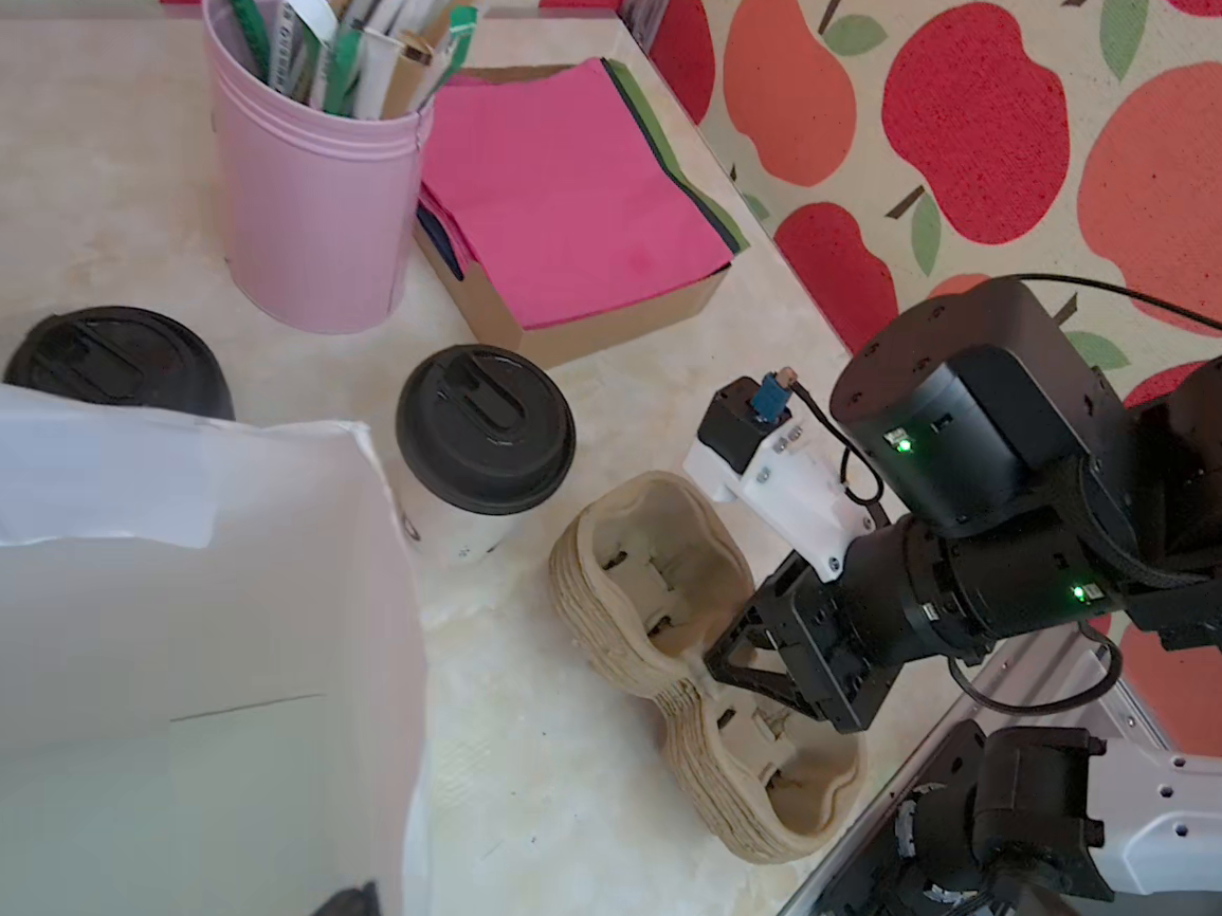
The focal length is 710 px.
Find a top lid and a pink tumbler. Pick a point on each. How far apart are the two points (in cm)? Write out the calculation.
Top lid: at (488, 424), depth: about 34.7 cm
Pink tumbler: at (318, 172), depth: about 35.5 cm
Difference in the image plane: about 14.8 cm
Depth difference = 35.5 - 34.7 = 0.8 cm
Straight-line distance = sqrt(difference in the image plane^2 + depth difference^2) = sqrt(14.8^2 + 0.8^2) = 14.8 cm
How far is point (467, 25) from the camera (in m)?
0.323
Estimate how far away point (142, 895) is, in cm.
31.4
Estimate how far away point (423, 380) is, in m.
0.341
